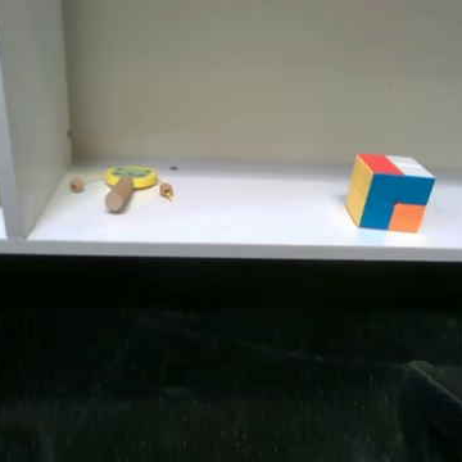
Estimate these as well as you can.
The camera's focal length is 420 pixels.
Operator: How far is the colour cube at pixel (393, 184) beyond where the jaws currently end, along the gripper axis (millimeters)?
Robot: 226 mm
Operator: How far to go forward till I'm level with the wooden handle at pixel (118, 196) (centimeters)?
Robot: 25.8 cm
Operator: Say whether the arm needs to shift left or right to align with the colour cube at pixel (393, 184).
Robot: right
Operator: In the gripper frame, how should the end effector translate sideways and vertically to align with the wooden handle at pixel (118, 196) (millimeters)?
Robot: 73 mm to the left; 68 mm down
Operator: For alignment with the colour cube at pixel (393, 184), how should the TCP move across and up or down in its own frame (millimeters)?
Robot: 143 mm to the right; 42 mm down
